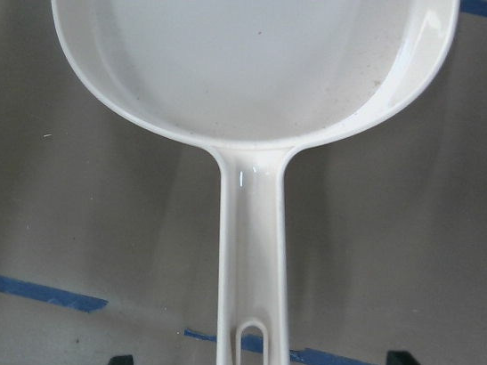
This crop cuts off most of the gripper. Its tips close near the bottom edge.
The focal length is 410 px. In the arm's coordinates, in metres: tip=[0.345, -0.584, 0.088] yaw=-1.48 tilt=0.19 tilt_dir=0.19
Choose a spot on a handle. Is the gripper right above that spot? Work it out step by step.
Handle: at (253, 231)
Going straight down, the gripper lands at: (255, 357)
Offset right in the image ~ 0.001 m
Offset up in the image ~ 0.052 m
Image right, in the arm's axes = (cos(yaw), sin(yaw)) = (cos(-1.48), sin(-1.48)) = (0.091, -0.996)
Image up, in the arm's axes = (-sin(yaw), cos(yaw)) = (0.996, 0.091)
Move = offset right * image right + offset up * image up = 0.001 * (0.091, -0.996) + 0.052 * (0.996, 0.091) = (0.052, 0.004) m
New position = tip + move = (0.345, -0.584) + (0.052, 0.004) = (0.397, -0.580) m
Length of the move = sqrt(0.052**2 + 0.004**2) = 0.052 m
Lined up (within 0.02 m)? 0.052 >= 0.02, so no
